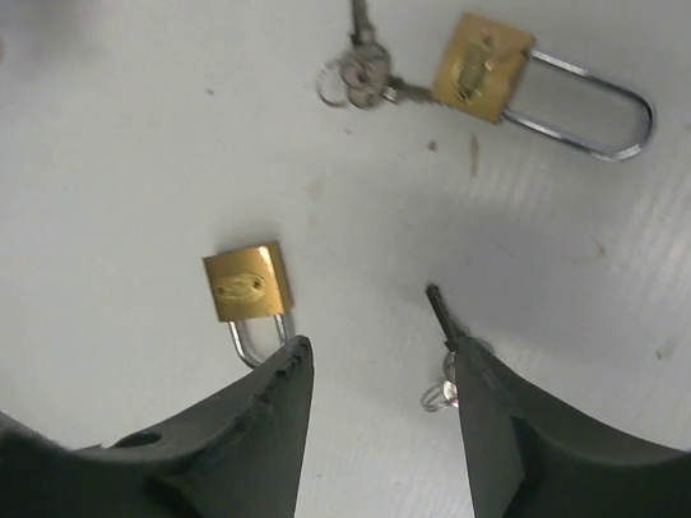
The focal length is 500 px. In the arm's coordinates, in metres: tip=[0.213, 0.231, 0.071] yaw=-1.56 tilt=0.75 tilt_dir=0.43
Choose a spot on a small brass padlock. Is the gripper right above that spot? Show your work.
Small brass padlock: at (250, 288)
Where the gripper would land: (434, 306)
Offset right in the image ≈ -0.080 m
Offset up in the image ≈ 0.003 m
Image right, in the arm's axes = (cos(yaw), sin(yaw)) = (cos(-1.56), sin(-1.56)) = (0.011, -1.000)
Image up, in the arm's axes = (-sin(yaw), cos(yaw)) = (1.000, 0.011)
Move = offset right × image right + offset up × image up = -0.080 × (0.011, -1.000) + 0.003 × (1.000, 0.011) = (0.002, 0.080) m
Target = tip + move = (0.213, 0.231) + (0.002, 0.080) = (0.215, 0.311) m
Distance to move = √(0.002² + 0.080²) = 0.080 m
Lined up (within 0.02 m)? 0.080 ≥ 0.02, so no
